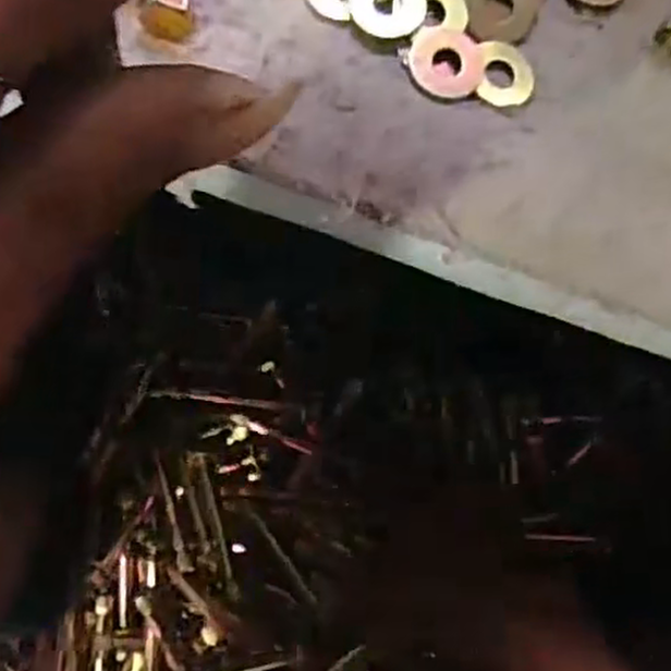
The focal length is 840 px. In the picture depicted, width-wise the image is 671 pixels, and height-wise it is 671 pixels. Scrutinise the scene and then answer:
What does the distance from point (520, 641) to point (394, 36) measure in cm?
47.3

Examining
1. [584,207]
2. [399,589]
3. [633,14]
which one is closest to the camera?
[584,207]

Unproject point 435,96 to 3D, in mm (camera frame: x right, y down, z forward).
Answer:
(32, -77, 273)

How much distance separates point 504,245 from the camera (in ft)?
0.90

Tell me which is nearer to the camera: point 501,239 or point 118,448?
point 501,239

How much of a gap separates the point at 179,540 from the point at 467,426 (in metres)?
0.22

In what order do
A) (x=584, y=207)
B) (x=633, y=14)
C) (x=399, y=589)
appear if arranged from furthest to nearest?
1. (x=399, y=589)
2. (x=633, y=14)
3. (x=584, y=207)

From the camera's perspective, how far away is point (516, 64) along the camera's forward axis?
282mm

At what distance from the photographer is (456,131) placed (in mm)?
272

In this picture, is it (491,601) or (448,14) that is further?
(491,601)

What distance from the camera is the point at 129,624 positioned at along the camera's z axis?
60.5 cm

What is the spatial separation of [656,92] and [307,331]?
0.35 meters

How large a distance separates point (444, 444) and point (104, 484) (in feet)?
0.83

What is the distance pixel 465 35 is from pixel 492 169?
50 mm

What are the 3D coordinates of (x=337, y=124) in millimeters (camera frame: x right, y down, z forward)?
(0, -65, 264)

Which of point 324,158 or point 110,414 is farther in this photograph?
point 110,414

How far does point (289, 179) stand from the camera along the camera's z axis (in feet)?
0.89

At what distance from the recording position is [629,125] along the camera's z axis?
0.28 m

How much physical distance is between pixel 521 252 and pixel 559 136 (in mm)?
40

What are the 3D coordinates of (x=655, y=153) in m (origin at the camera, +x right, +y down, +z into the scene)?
(0.106, -0.060, 0.281)

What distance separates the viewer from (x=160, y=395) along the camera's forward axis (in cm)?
62.6

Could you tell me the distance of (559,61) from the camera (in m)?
0.29

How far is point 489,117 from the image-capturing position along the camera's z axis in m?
0.27
